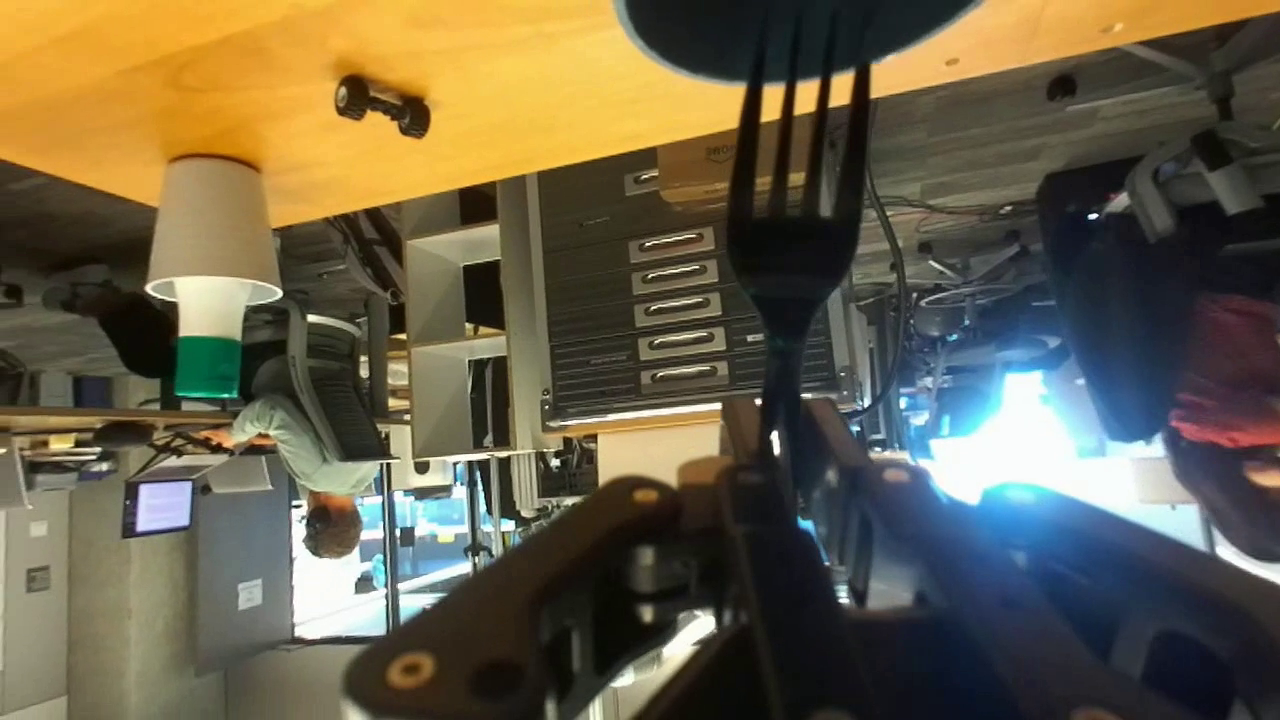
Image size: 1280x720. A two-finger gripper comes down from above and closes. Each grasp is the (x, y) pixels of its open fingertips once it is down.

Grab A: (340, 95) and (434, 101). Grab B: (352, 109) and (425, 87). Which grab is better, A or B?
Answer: B

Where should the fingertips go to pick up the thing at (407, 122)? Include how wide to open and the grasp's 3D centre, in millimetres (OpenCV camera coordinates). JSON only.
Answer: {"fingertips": [[367, 121], [410, 78]], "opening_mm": 58, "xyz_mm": [-142, -147, 409]}

